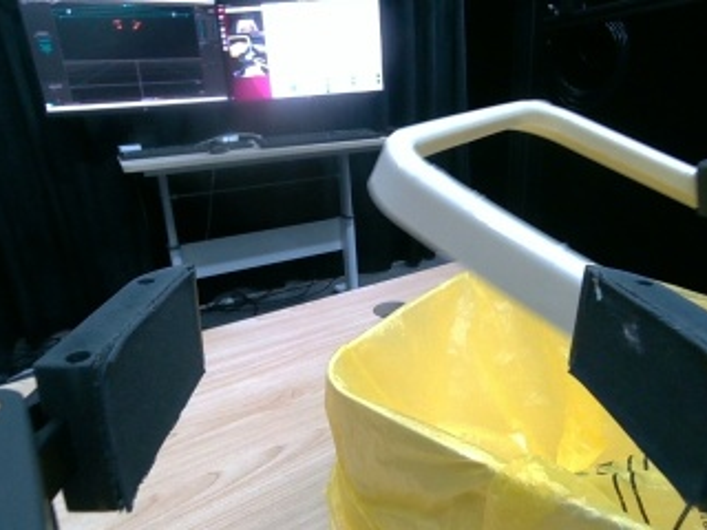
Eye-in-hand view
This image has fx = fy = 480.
Query: For this image, determine the depth of the point at (564, 206). Answer in m. Round it.
Result: 1.6
Query: I want the depth gap: how far behind the point at (560, 414) is the point at (135, 146)? Answer in m. Round it.
Result: 1.4
Query: How far away from the viewer does the point at (383, 78) sit? Answer in m. Round it.
Result: 1.9
Query: Distance of the point at (272, 444) from the lens? Answer in m. Round it.
Result: 0.4
Query: camera to the point at (312, 235) distance pls
Answer in m. Round it.
Result: 2.1
